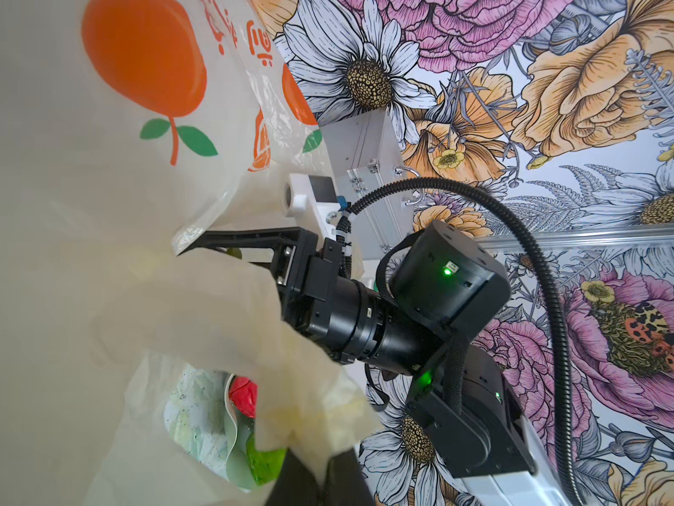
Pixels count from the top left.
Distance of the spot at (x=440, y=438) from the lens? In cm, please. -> 21.3 cm.
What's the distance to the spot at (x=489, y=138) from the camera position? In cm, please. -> 61.7 cm.
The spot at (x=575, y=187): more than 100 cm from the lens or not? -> No.
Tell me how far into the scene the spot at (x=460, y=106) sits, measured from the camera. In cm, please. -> 56.4 cm.
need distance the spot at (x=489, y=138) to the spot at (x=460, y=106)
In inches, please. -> 4.2 in.
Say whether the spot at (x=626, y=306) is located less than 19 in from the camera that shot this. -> No.
